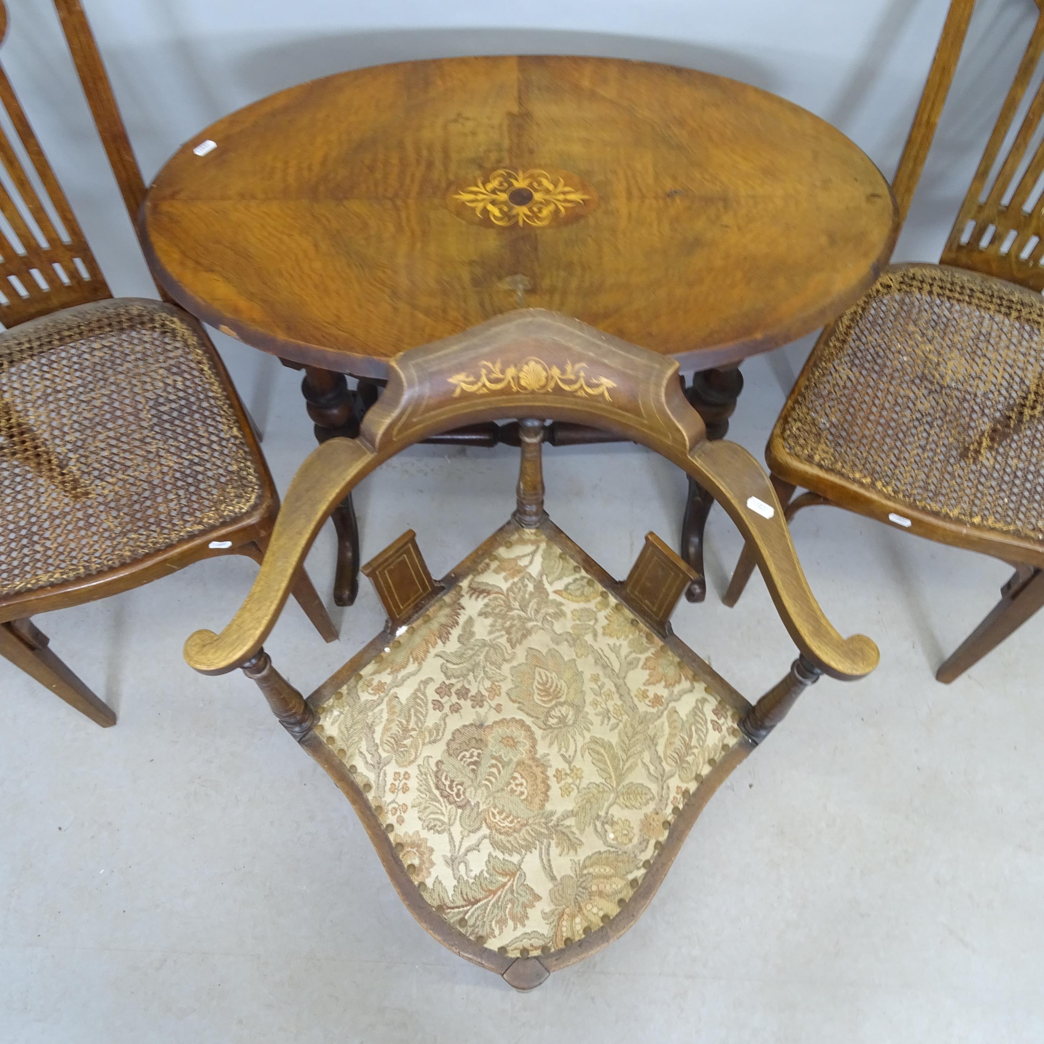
<question>In this picture, how far from the camera is the oval wooden table? Answer in a sentence.</question>
<answer>Relative to the camera, the oval wooden table sits at a depth of 1.20 m.</answer>
<question>From the oval wooden table seen at (517,224), how far is the spot at pixel (302,231)? Answer in a sentence.</question>
<answer>The actual distance between the oval wooden table seen at (517,224) and the spot at pixel (302,231) is close to 0.25 m.</answer>
<question>Which is the closer of the two, the spot at pixel (302,231) or the spot at pixel (191,736)? Answer in a sentence.</question>
<answer>Of the spot at pixel (302,231) and the spot at pixel (191,736), the camera is closer to the spot at pixel (302,231).</answer>
<question>Which object, the spot at pixel (714,474) or the spot at pixel (719,34), has more distance to the camera? Answer in a sentence.</question>
<answer>Of the spot at pixel (714,474) and the spot at pixel (719,34), the one farther from the camera is the spot at pixel (719,34).</answer>
<question>What's the straight distance from the spot at pixel (191,736) over to the spot at pixel (719,34)? Answer in a sentence.</question>
<answer>The straight-line distance between the spot at pixel (191,736) and the spot at pixel (719,34) is 1.31 m.</answer>
